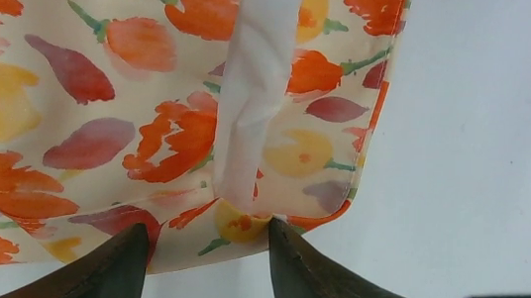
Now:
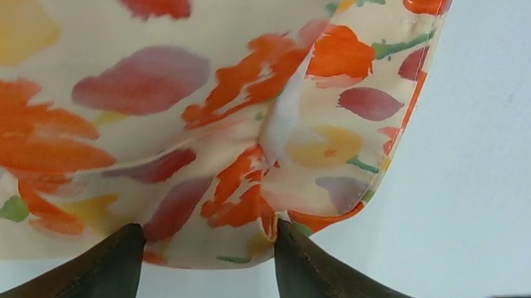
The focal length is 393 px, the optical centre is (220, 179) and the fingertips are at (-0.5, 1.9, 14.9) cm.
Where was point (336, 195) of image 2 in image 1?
[323, 199]
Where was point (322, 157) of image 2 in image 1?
[299, 163]
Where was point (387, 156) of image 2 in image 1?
[360, 154]
